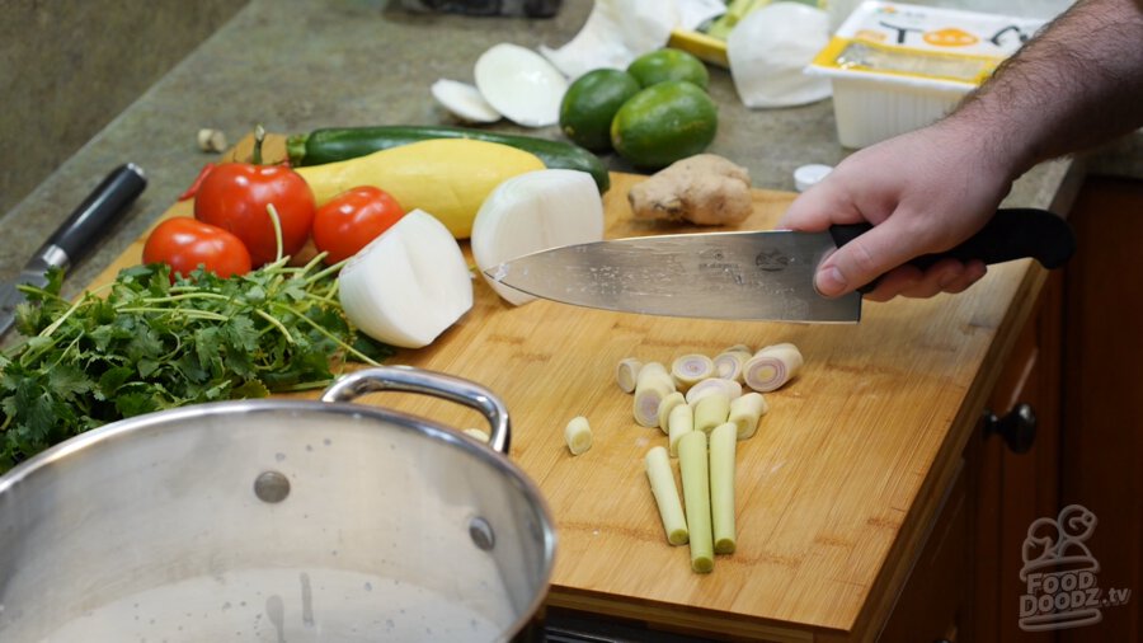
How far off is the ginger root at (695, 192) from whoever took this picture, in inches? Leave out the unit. 54.7
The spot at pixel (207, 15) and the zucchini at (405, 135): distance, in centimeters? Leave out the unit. 38.5
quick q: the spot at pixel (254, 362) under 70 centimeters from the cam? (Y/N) N.
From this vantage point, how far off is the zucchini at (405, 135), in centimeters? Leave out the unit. 148.6
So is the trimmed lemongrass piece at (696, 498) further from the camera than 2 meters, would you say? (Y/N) N.
